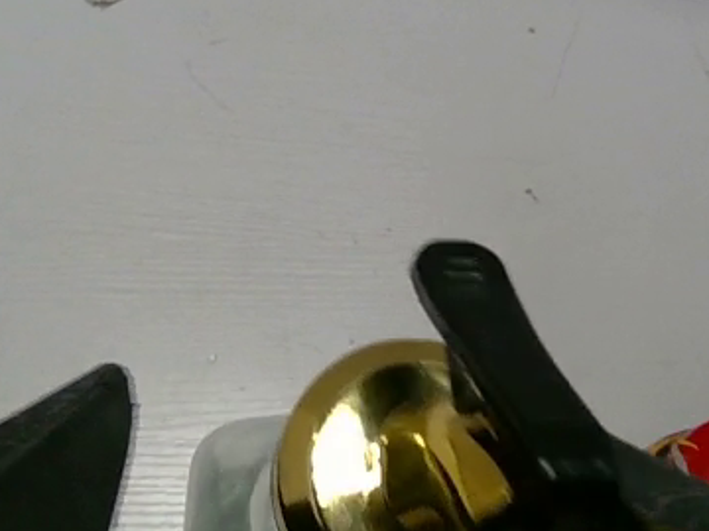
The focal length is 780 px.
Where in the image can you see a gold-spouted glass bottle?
(379, 486)

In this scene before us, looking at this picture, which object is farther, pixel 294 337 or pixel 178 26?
pixel 178 26

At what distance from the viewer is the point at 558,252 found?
42.7 cm

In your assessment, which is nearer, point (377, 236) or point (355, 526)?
point (355, 526)

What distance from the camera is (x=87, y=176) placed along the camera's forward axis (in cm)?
38.6

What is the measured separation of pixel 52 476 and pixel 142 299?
26.4 cm

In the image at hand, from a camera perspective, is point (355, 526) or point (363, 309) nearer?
point (355, 526)

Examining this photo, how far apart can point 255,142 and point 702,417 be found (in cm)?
27.6

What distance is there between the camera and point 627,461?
0.094m

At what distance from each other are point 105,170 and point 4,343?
3.98 inches

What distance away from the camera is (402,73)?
458 millimetres

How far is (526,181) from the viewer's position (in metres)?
0.444

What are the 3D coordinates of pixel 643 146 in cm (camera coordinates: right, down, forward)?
(17.4, -7.2, 47.5)

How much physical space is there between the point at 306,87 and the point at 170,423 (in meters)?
0.204

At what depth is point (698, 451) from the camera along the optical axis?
0.240m

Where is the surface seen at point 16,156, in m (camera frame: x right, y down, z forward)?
(-0.169, -0.055, 0.383)

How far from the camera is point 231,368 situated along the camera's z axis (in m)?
0.359

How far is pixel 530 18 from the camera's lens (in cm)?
50.0
